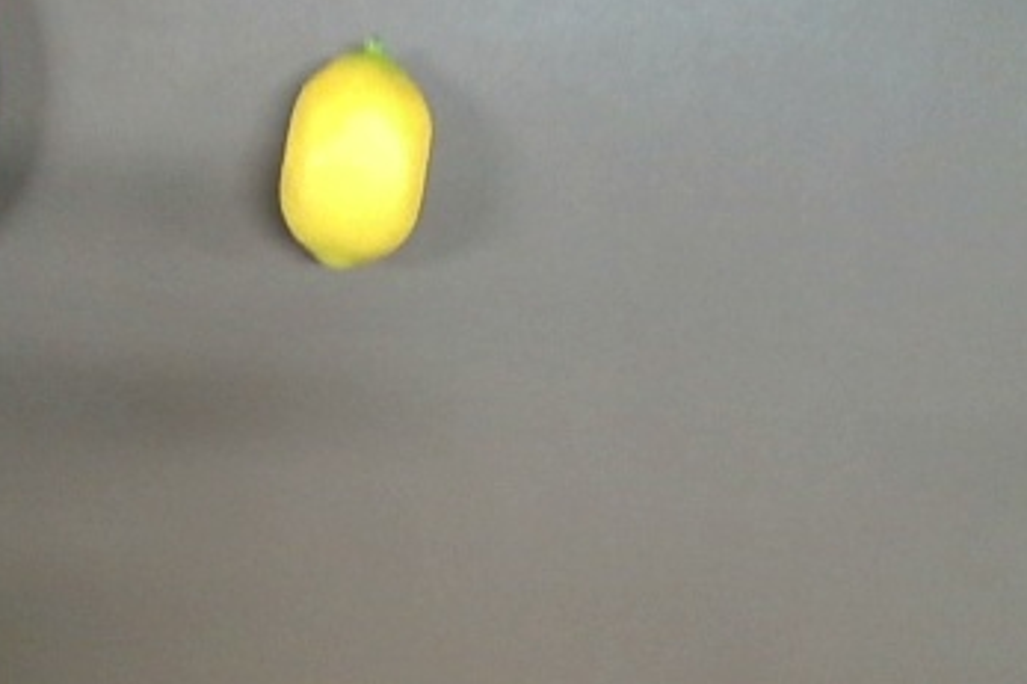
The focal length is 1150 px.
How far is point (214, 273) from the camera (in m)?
0.514
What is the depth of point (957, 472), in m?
0.544
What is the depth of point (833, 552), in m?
0.552
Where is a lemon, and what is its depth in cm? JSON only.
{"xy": [356, 152], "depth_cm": 44.4}
